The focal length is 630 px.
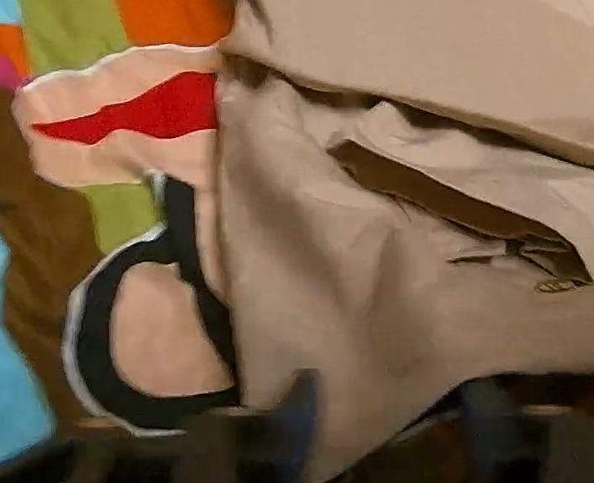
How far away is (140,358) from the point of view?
24.3cm

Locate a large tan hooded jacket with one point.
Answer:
[468, 71]

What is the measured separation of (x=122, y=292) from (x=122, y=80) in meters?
0.157

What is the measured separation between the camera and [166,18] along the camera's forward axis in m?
0.412

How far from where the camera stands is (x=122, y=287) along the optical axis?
0.266 m

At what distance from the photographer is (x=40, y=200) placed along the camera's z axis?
0.282 metres

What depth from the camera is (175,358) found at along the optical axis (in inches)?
9.59

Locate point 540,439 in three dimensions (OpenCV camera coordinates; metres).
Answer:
(0.037, 0.031, 0.091)

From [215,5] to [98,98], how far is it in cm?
12.7

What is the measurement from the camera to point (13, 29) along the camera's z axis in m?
0.347

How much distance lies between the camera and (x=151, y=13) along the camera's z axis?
41.2cm

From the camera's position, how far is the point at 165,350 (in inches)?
9.69

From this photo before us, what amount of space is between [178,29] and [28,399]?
0.275 metres

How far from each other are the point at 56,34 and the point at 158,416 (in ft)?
0.861

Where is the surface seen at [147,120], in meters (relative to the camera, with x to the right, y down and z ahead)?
(-0.083, -0.065, 0.338)
